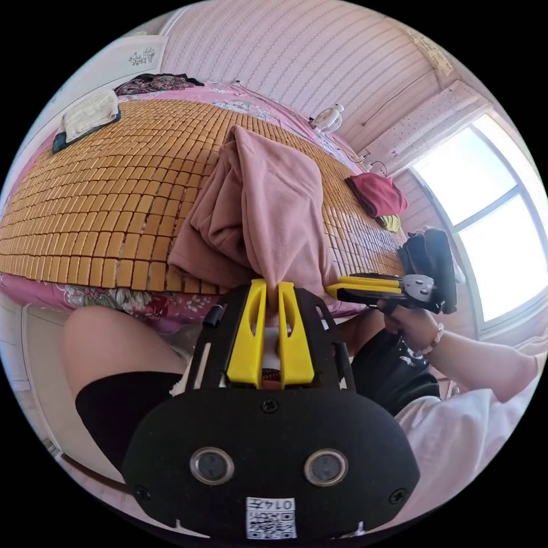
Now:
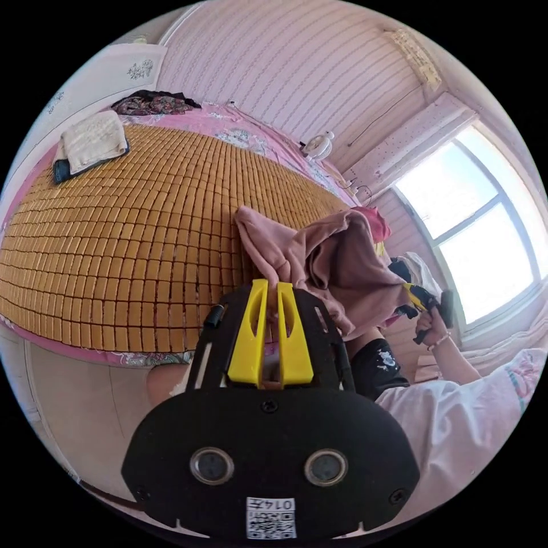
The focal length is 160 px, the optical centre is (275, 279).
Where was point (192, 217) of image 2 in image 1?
[164, 158]
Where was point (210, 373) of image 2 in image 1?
on the gripper
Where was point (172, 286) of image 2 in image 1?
[122, 216]
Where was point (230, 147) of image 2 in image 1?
[226, 111]
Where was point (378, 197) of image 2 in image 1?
[395, 177]
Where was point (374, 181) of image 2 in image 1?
[390, 161]
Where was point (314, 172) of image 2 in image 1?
[323, 143]
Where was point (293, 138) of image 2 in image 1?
[303, 114]
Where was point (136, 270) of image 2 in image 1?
[95, 205]
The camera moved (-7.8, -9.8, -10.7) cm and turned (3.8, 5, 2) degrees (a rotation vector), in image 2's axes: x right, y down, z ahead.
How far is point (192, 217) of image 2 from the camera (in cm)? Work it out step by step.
In image 1: (164, 158)
Lens distortion: too large to triangulate
Depth ≈ 35.3 cm
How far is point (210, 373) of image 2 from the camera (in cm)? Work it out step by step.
In image 1: it moves with the camera, so can't triangulate
Depth ≈ 5.9 cm
